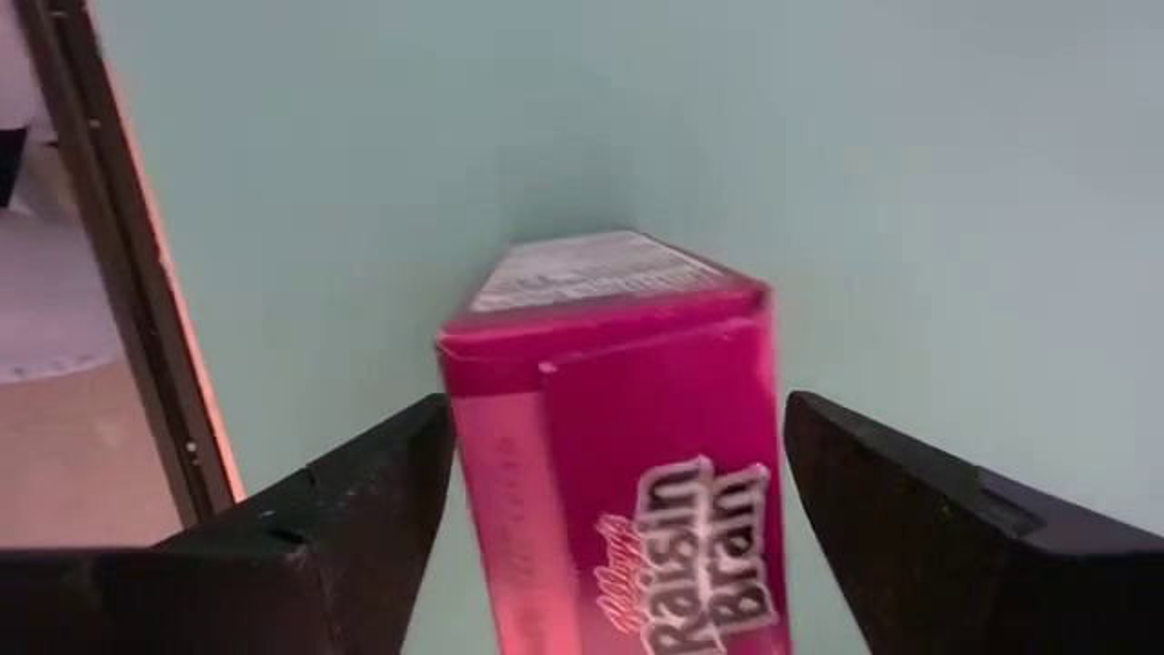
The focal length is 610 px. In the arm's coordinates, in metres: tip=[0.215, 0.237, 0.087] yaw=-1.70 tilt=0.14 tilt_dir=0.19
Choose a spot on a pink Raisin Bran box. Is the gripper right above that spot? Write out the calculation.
Pink Raisin Bran box: at (619, 437)
Going straight down, the gripper lands at: (654, 423)
Error right in the picture: about -0.007 m
Error up in the picture: about 0.008 m (as if seen from straight overhead; perspective puts the point's pixel below the landing spot)
Picture right, in the arm's axes = (cos(yaw), sin(yaw)) = (cos(-1.70), sin(-1.70)) = (-0.129, -0.992)
Picture up, in the arm's axes = (-sin(yaw), cos(yaw)) = (0.992, -0.129)
Move = error right * picture right + error up * picture up = -0.007 * (-0.129, -0.992) + 0.008 * (0.992, -0.129) = (0.009, 0.006) m
Goal = tip + move = (0.215, 0.237) + (0.009, 0.006) = (0.224, 0.243) m
Distance to move = sqrt(0.009^2 + 0.006^2) = 0.011 m
Lined up (within 0.02 m)? 0.011 < 0.02, so yes
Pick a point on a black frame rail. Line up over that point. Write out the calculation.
Black frame rail: at (126, 290)
Going straight down, the gripper lands at: (654, 423)
Error right in the picture: about -0.168 m
Error up in the picture: about 0.008 m
Picture right, in the arm's axes = (cos(yaw), sin(yaw)) = (cos(-1.70), sin(-1.70)) = (-0.129, -0.992)
Picture up, in the arm's axes = (-sin(yaw), cos(yaw)) = (0.992, -0.129)
Move = error right * picture right + error up * picture up = -0.168 * (-0.129, -0.992) + 0.008 * (0.992, -0.129) = (0.030, 0.166) m
Goal = tip + move = (0.215, 0.237) + (0.030, 0.166) = (0.245, 0.403) m
Distance to move = sqrt(0.030^2 + 0.166^2) = 0.169 m
Lined up before the move (within 0.02 m)? 0.169 >= 0.02, so no
